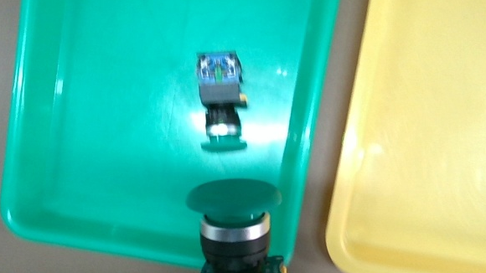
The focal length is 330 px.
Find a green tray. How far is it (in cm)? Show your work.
Location: (106, 158)
Opposite edges: (12, 96), (313, 128)
Span in the image = sqrt((313 - 12)^2 + (128 - 96)^2) = 303 px
Real span ≈ 24.8 cm
Depth = focal length * real span / span in the image = 330 * 24.8 / 303 = 27.0 cm
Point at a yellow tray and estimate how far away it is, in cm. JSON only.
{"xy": [429, 215], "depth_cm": 30.1}
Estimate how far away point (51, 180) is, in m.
0.29
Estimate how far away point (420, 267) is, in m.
0.29
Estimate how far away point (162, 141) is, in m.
0.29
